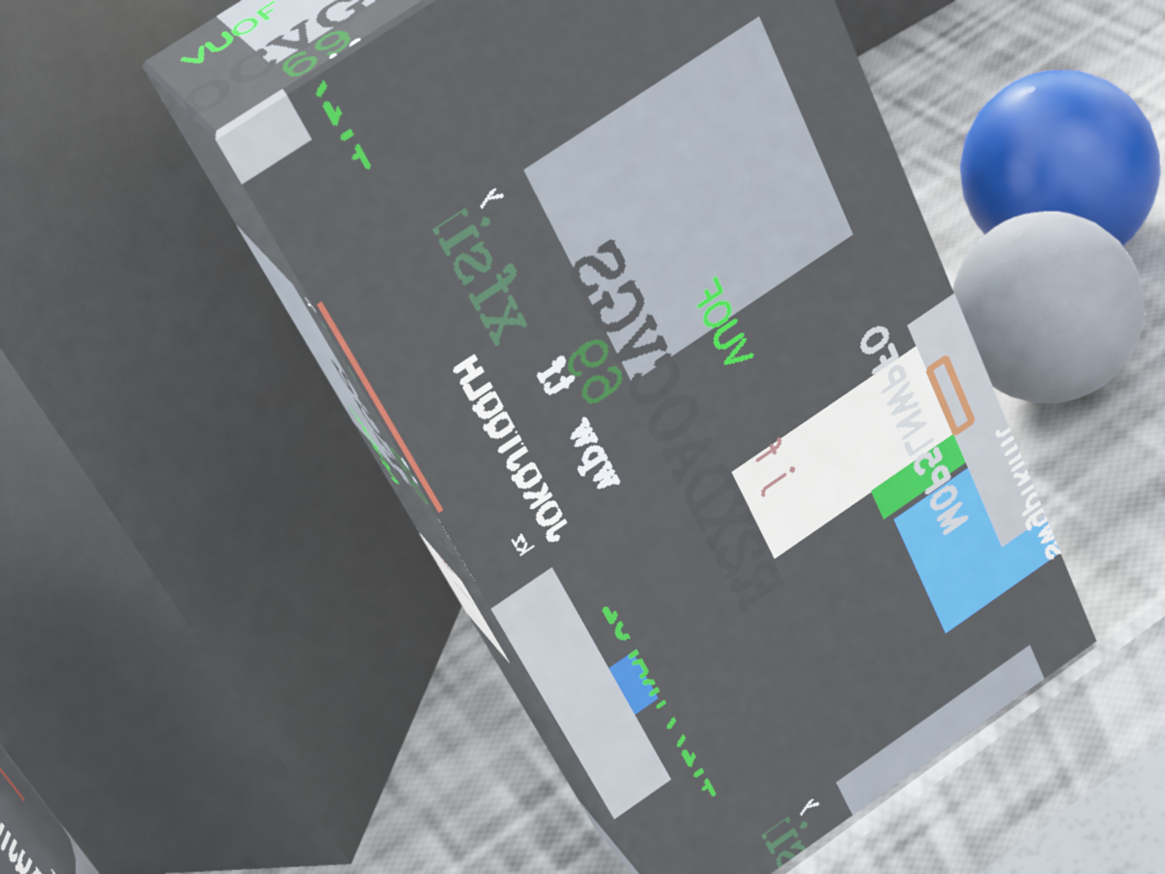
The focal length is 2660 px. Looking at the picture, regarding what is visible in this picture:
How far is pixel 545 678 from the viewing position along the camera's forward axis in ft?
1.478

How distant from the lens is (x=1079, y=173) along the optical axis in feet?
1.857

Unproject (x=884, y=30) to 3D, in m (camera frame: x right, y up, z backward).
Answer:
(0.080, 0.107, -0.702)

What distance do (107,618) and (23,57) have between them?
0.107 meters

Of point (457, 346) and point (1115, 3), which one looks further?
point (1115, 3)

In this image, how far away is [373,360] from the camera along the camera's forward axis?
412mm

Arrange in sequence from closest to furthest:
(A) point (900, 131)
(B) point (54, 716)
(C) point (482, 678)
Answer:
1. (B) point (54, 716)
2. (C) point (482, 678)
3. (A) point (900, 131)

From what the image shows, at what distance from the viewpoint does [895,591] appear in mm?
476

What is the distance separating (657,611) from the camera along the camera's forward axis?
1.493ft

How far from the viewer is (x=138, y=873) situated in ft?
1.856

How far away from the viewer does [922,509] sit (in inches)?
18.54

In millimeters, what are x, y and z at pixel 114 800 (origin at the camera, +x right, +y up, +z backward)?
(-97, -75, -550)

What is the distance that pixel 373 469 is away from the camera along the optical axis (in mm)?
566

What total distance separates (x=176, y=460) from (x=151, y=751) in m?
0.066

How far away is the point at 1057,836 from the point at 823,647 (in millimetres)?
1119

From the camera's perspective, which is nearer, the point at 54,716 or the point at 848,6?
the point at 54,716

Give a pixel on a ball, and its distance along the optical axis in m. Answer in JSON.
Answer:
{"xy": [1061, 154], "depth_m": 0.566}

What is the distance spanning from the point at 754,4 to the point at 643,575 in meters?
0.099
